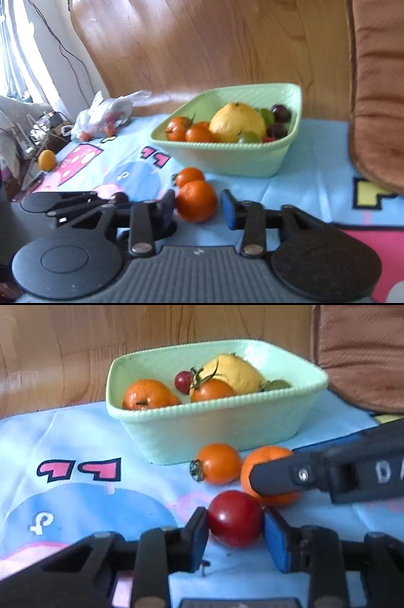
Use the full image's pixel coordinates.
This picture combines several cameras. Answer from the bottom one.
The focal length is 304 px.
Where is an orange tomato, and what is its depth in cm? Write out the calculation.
Pixel: (218, 463)
Edges: (213, 484), (217, 442)
Size in pixels = sqrt((217 - 213)^2 + (484 - 442)^2) = 42 px
Real size: about 2.8 cm
Depth = focal length * real size / size in pixels = 304 * 2.8 / 42 = 20.3 cm
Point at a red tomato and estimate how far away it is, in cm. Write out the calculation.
Pixel: (235, 518)
Edges: (235, 490), (235, 549)
Size in pixels = 549 - 490 = 59 px
Real size: about 2.9 cm
Depth = focal length * real size / size in pixels = 304 * 2.9 / 59 = 14.9 cm
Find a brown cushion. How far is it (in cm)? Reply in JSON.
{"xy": [395, 319], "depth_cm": 38.4}
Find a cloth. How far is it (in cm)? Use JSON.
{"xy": [77, 490], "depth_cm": 19.5}
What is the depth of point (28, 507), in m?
0.178
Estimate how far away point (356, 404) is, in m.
0.305
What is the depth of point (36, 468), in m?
0.216
